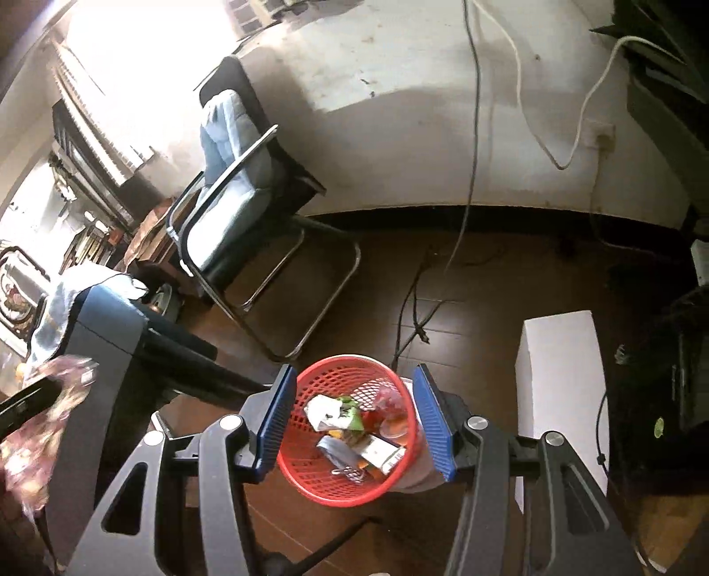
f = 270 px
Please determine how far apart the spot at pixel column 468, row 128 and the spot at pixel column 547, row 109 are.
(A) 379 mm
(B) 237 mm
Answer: (B) 237 mm
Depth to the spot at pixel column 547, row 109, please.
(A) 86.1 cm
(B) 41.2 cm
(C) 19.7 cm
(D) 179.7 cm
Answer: (B) 41.2 cm
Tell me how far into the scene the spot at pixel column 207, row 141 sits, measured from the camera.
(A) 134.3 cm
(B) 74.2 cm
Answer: (B) 74.2 cm
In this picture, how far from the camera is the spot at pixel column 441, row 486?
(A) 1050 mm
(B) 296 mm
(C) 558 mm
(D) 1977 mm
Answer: (C) 558 mm
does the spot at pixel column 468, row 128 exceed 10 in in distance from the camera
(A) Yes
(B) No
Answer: (A) Yes
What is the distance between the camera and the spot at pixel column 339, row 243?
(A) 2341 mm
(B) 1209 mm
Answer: (B) 1209 mm
